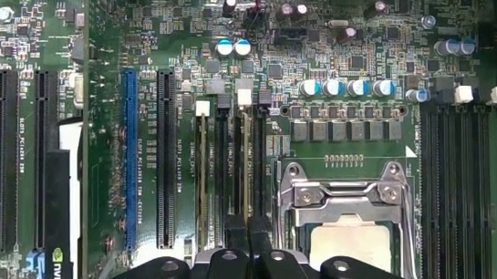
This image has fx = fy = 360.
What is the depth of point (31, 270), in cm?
18.4
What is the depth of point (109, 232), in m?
0.146
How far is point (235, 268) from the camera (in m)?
0.103
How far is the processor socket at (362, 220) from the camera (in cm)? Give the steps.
Actual span ≈ 7.4 cm
Edges: (274, 220), (412, 221)
Span in pixels = √((412 − 274)² + (221 − 220)²) = 138 px
Depth = focal length × actual span / span in pixels = 360 × 7.4 / 138 = 19.3 cm
